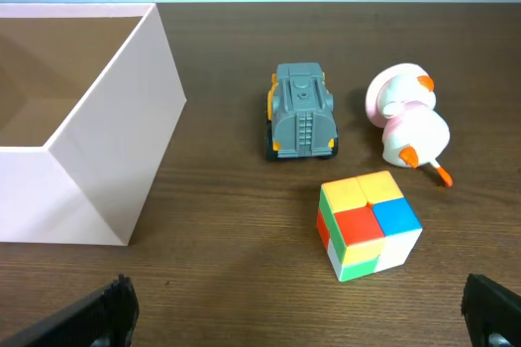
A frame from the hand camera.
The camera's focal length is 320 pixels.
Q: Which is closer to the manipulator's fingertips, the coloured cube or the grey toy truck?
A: The coloured cube.
